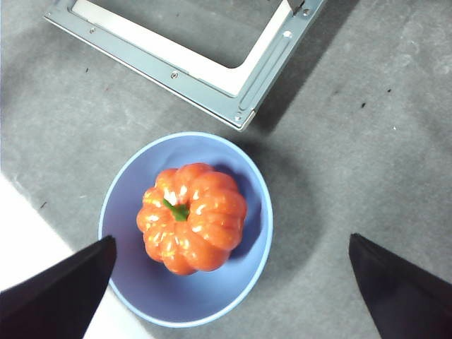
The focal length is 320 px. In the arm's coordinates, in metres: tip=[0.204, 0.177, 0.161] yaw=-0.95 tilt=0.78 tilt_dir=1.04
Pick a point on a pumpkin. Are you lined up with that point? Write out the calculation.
Pumpkin: at (193, 218)
Spot straight below the gripper: (298, 260)
Error right in the image ~ -0.058 m
Error up in the image ~ 0.025 m
Image right, in the arm's axes = (cos(yaw), sin(yaw)) = (cos(-0.95), sin(-0.95)) = (0.582, -0.813)
Image up, in the arm's axes = (-sin(yaw), cos(yaw)) = (0.813, 0.582)
Move = error right * image right + error up * image up = -0.058 * (0.582, -0.813) + 0.025 * (0.813, 0.582) = (-0.013, 0.062) m
Goal = tip + move = (0.204, 0.177) + (-0.013, 0.062) = (0.191, 0.239) m
Length of the move = sqrt((-0.013)**2 + 0.062**2) = 0.063 m
Lined up (within 0.02 m)? 0.063 >= 0.02, so no
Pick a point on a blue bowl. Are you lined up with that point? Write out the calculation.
Blue bowl: at (176, 296)
Spot straight below the gripper: (298, 260)
Error right in the image ~ -0.089 m
Error up in the image ~ -0.026 m
Image right, in the arm's axes = (cos(yaw), sin(yaw)) = (cos(-0.95), sin(-0.95)) = (0.582, -0.813)
Image up, in the arm's axes = (-sin(yaw), cos(yaw)) = (0.813, 0.582)
Move = error right * image right + error up * image up = -0.089 * (0.582, -0.813) + (-0.026) * (0.813, 0.582) = (-0.073, 0.057) m
Goal = tip + move = (0.204, 0.177) + (-0.073, 0.057) = (0.131, 0.234) m
Length of the move = sqrt((-0.073)**2 + 0.057**2) = 0.093 m
Lined up (within 0.02 m)? 0.093 >= 0.02, so no
